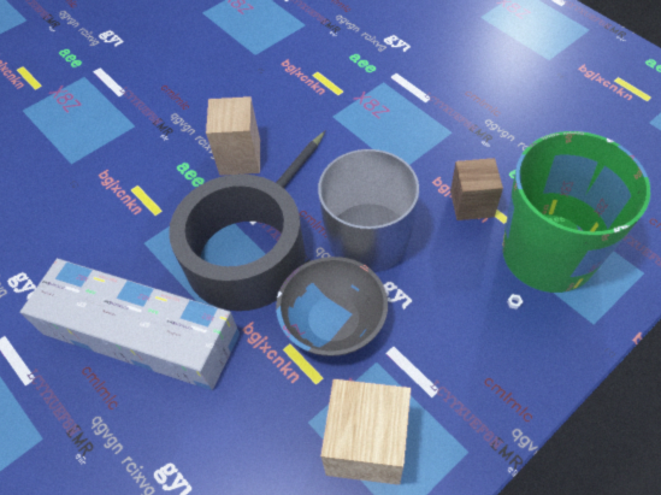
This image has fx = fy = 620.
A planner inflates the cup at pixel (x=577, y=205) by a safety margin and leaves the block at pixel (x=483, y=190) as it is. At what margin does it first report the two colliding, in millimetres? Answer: 12
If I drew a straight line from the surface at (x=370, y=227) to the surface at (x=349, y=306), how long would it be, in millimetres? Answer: 74
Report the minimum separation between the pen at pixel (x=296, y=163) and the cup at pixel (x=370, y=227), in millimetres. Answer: 57
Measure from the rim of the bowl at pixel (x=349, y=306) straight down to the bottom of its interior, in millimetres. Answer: 24
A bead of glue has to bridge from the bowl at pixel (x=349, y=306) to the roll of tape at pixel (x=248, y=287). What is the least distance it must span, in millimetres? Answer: 4
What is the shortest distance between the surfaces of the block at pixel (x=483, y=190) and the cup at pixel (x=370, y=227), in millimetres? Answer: 41
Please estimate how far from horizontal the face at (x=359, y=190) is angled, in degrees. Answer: 85
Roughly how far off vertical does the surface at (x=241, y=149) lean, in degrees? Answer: 0
